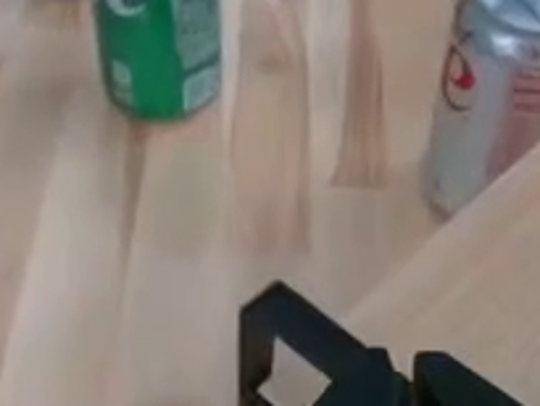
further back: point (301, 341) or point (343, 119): point (343, 119)
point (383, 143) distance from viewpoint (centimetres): 48
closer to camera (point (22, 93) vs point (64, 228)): point (64, 228)
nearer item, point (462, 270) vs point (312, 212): point (462, 270)
